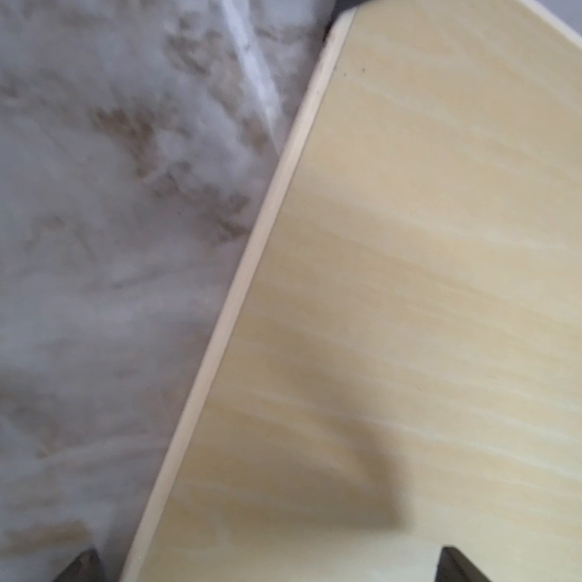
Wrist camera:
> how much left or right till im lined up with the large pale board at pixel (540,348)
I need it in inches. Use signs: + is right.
2.9
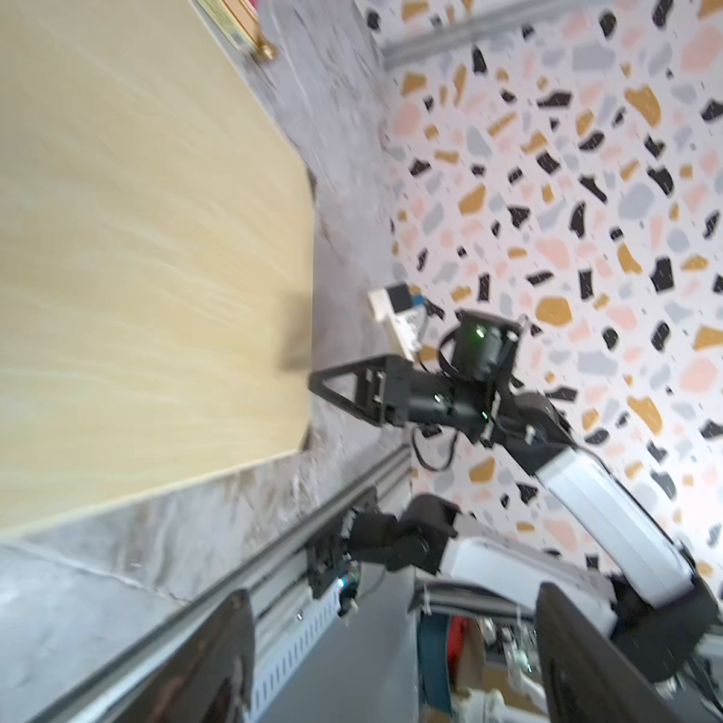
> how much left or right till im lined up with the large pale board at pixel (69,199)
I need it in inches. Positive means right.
-7.5
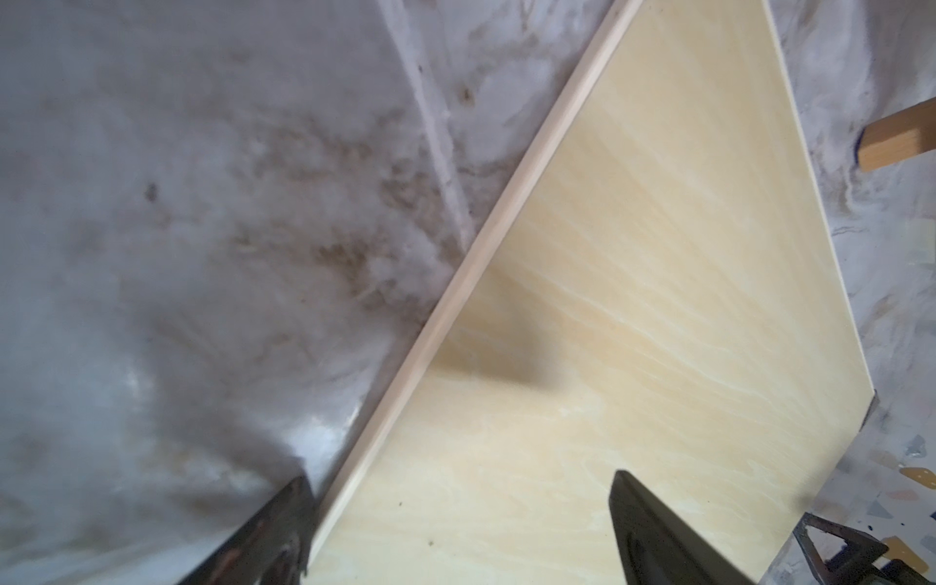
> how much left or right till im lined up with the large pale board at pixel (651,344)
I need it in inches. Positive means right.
3.2
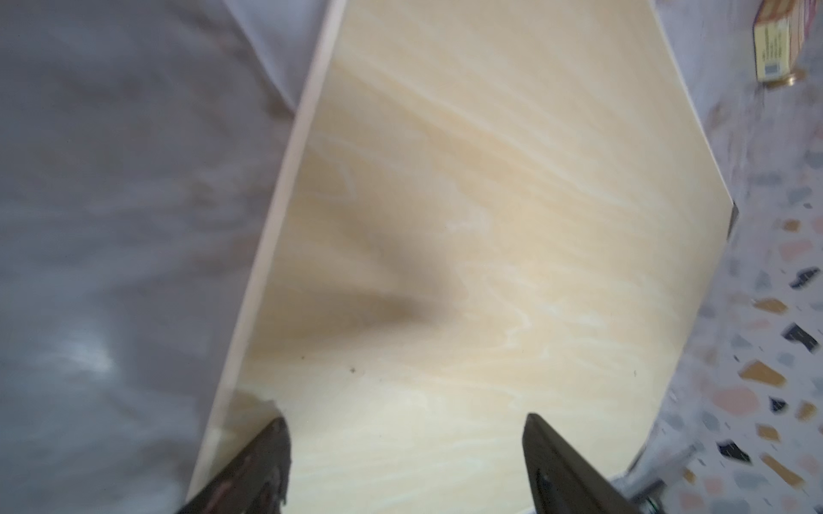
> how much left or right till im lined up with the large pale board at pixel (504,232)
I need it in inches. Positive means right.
1.8
